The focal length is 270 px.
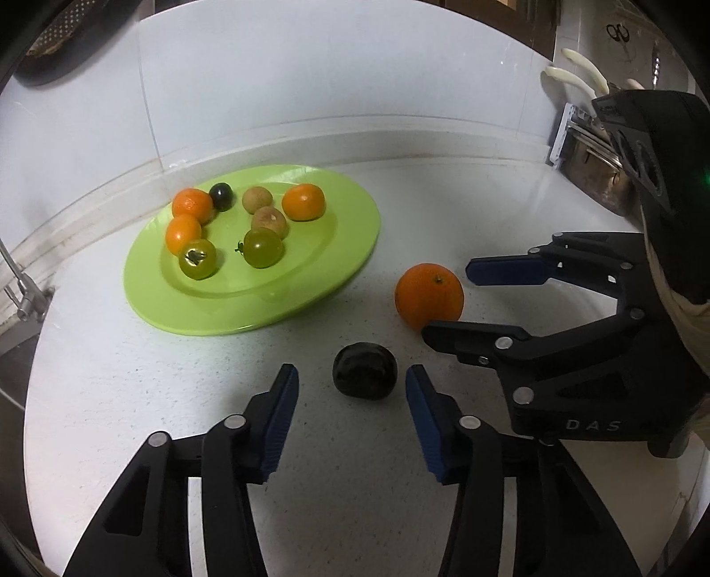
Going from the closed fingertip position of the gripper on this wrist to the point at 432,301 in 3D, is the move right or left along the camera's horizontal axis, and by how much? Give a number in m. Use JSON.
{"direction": "right", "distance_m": 0.043}

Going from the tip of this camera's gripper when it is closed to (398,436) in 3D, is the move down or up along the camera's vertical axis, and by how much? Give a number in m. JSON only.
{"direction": "down", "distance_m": 0.030}

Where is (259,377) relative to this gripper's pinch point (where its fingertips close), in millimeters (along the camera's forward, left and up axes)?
(7, 50, -7)

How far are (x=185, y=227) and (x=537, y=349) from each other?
23.2 cm

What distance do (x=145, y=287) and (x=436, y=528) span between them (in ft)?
0.756

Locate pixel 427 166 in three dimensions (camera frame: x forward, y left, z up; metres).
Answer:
(0.330, -0.104, 0.185)

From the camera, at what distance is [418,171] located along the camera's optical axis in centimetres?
31.5

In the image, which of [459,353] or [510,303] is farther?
[510,303]

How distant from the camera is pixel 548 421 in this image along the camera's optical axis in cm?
6.2

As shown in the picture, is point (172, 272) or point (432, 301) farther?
point (172, 272)

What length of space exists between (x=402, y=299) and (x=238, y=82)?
11.16 inches

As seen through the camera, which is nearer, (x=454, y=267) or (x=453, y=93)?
(x=454, y=267)

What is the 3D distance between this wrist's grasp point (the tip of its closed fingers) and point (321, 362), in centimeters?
2.1

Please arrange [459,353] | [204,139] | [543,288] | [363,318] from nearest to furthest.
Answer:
1. [459,353]
2. [363,318]
3. [543,288]
4. [204,139]

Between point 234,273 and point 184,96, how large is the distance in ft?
0.723

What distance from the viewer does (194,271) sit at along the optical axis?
0.163 m

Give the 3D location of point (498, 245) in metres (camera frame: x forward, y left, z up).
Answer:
(0.220, -0.135, 0.051)

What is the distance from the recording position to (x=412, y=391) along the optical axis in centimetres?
10.2

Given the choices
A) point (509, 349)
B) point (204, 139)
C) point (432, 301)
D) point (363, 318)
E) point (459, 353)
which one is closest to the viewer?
point (509, 349)

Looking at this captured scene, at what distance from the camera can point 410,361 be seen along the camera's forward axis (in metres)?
0.146

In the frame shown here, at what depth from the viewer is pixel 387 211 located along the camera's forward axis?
0.806 ft

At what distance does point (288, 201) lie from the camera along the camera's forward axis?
206 mm

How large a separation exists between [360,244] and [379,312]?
48mm

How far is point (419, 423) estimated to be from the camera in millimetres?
88

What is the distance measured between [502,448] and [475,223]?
229 millimetres

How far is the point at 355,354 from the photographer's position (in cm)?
12.3

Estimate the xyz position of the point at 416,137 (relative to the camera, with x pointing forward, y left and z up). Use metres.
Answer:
(0.324, -0.090, 0.229)
